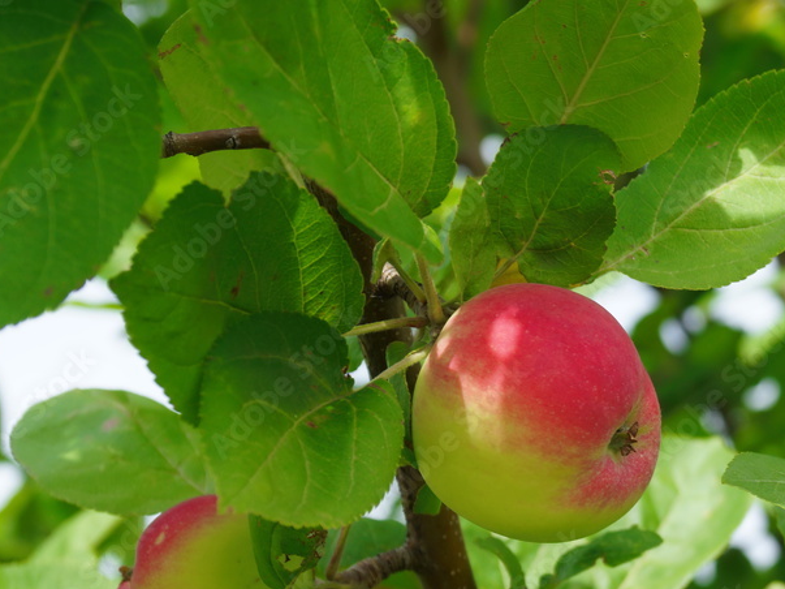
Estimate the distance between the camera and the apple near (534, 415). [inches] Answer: The apple near (534, 415) lies at roughly 16.7in from the camera.
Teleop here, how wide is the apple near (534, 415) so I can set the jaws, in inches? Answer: In reality, the apple near (534, 415) is 2.5in wide.
